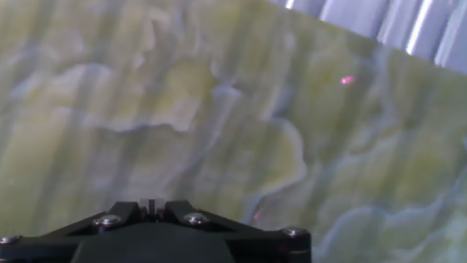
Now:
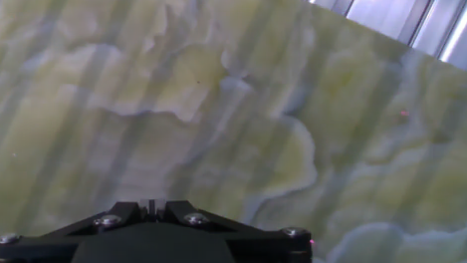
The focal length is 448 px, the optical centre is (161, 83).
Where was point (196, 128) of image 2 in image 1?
[192, 136]
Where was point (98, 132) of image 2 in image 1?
[95, 152]
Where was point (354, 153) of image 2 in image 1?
[339, 145]
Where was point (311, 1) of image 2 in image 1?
[288, 7]
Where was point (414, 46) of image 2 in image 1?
[384, 41]
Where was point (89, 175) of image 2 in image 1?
[90, 194]
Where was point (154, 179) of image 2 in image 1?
[156, 190]
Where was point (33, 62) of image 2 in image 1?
[20, 88]
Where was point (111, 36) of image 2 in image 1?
[99, 55]
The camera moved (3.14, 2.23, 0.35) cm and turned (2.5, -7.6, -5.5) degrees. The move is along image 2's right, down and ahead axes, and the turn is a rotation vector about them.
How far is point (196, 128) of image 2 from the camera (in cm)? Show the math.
Same point in image 1: (192, 136)
Lens distortion: small
Without the rotation = (192, 136) rotated by (-2.5, 7.6, 5.5) degrees = (247, 163)
Disparity in x = 247 − 196 = 51 px
Pixels from centre = 247 − 161 = 86 px
Depth = (focal length × move right − pixels from centre × move ahead) / disparity = (448 × 3.14 − 86 × 0.35) / 51 = (1406.72 − 30.1) / 51 = 1376.62 / 51 = 27.0 cm
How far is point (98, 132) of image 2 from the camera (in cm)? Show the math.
Same point in image 1: (95, 152)
Lens distortion: small
Without the rotation = (95, 152) rotated by (-2.5, 7.6, 5.5) degrees = (147, 167)
Disparity in x = 147 − 98 = 49 px
Pixels from centre = 147 − 161 = -14 px
Depth = (focal length × move right − pixels from centre × move ahead) / disparity = (448 × 3.14 − (-14) × 0.35) / 49 = (1406.72 − (-4.9)) / 49 = 1411.62 / 49 = 28.8 cm
